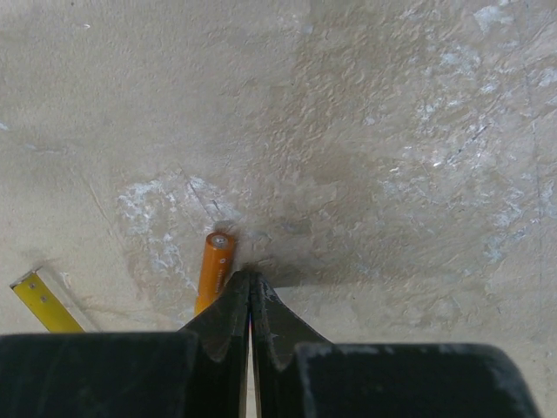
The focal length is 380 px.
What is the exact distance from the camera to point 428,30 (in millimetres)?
103

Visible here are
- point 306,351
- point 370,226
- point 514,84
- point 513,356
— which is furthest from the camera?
point 513,356

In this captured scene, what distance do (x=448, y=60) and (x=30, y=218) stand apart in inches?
6.38

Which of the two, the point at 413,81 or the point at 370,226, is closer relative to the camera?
the point at 413,81

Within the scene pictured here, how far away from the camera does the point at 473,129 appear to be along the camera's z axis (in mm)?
114

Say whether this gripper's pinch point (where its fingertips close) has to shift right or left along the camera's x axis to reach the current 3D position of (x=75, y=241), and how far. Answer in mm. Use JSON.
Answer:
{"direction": "left", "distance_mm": 75}

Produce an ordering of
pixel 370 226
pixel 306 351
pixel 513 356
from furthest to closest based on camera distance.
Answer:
pixel 513 356 → pixel 370 226 → pixel 306 351

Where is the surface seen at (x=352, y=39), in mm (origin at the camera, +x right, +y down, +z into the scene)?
(20, -47, 106)

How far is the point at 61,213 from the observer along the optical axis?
0.483 ft

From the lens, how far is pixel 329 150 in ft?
0.40

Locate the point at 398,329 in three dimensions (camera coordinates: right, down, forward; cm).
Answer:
(4.8, 4.9, 15.5)

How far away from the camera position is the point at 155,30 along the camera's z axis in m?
0.11

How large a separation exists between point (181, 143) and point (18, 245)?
95 millimetres

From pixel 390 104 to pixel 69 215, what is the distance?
0.13m

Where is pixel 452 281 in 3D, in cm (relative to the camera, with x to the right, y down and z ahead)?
(6.3, 2.7, 14.1)

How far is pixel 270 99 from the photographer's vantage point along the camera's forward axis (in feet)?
0.38

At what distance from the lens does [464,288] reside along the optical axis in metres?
0.14

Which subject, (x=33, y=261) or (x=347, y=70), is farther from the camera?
(x=33, y=261)

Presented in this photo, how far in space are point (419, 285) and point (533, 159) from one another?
5.6cm

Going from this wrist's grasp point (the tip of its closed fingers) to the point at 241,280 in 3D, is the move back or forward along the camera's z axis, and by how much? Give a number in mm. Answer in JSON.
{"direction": "back", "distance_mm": 21}

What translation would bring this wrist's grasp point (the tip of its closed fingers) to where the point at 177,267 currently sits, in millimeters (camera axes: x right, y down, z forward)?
(-31, -4, 6)

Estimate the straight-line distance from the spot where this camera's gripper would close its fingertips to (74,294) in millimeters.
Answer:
87

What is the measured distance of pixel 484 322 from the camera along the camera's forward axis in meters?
0.15

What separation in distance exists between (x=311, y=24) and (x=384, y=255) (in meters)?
0.08

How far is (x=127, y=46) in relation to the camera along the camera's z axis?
113 mm

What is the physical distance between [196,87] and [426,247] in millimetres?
95

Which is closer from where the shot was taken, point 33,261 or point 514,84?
point 514,84
